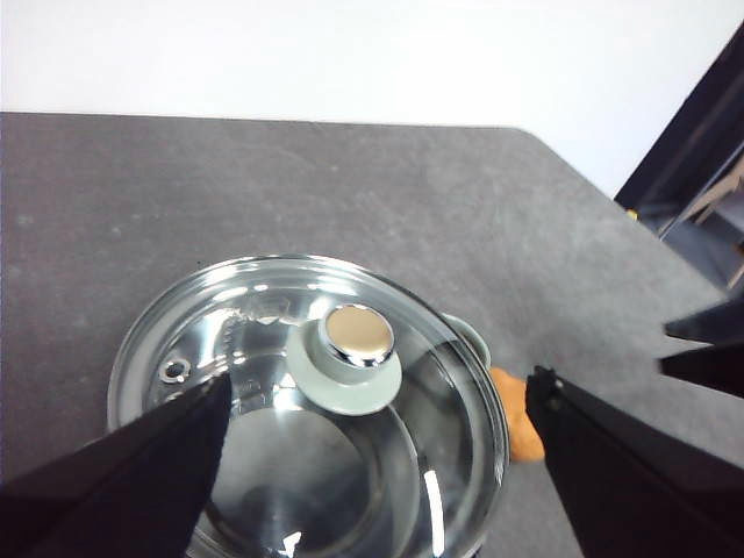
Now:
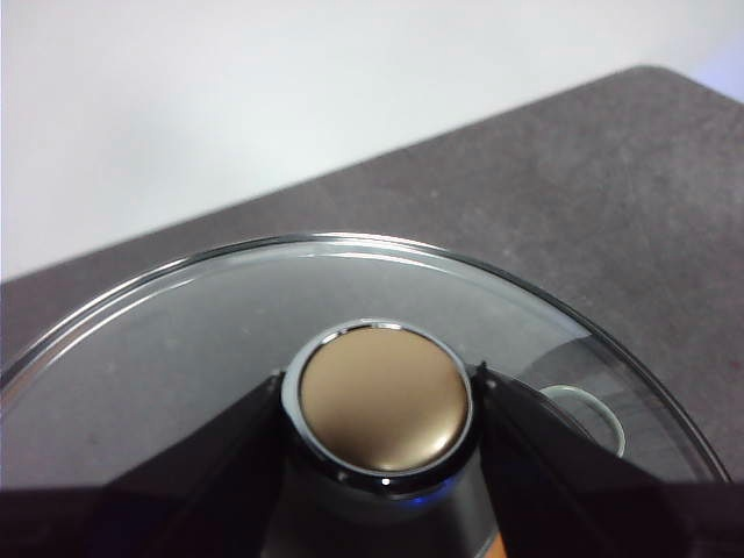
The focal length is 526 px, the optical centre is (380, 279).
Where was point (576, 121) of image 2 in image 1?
[462, 151]
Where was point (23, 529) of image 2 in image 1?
on the gripper
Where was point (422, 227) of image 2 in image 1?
[319, 191]
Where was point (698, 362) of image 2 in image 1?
[532, 351]
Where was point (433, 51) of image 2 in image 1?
[361, 41]
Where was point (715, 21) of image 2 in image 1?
[578, 113]
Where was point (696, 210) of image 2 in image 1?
[544, 243]
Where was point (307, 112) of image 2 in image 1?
[231, 48]
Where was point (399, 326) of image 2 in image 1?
moved
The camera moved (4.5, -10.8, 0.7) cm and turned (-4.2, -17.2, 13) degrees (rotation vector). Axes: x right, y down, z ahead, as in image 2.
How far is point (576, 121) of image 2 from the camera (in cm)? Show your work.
In image 1: (462, 151)
Lens distortion: small
With the camera's turn undone = (462, 151) rotated by (4.2, 17.2, -13) degrees = (599, 59)
Parallax in y = 59 − 121 = -62 px
Pixels from centre = 59 − 279 = -220 px
Depth = (focal length × move down − pixels from centre × move ahead) ÷ parallax = (526 × (-10.8) − (-220) × 0.7) ÷ (-62) = (-5680.8 − (-154)) ÷ (-62) = -5526.8 ÷ (-62) = 89.1 cm
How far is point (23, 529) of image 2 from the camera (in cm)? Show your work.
In image 1: it moves with the camera, so can't triangulate
Depth by eye ≈ 5.2 cm
